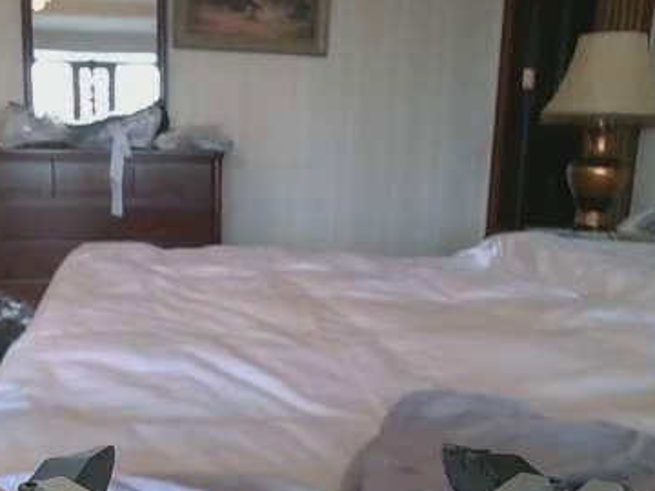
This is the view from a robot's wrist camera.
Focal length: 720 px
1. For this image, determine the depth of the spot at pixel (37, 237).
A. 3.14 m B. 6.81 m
A. 3.14 m
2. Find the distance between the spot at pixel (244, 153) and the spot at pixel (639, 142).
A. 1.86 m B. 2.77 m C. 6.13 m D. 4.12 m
A. 1.86 m
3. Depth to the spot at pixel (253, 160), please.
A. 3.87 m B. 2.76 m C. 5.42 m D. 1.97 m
A. 3.87 m
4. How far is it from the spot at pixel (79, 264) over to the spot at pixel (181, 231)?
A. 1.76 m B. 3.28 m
A. 1.76 m
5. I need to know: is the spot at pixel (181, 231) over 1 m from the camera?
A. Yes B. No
A. Yes
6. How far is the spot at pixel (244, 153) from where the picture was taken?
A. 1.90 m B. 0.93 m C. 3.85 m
C. 3.85 m
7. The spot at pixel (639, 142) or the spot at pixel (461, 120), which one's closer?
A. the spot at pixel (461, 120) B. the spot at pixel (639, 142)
B. the spot at pixel (639, 142)
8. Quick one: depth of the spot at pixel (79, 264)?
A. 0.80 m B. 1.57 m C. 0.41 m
B. 1.57 m
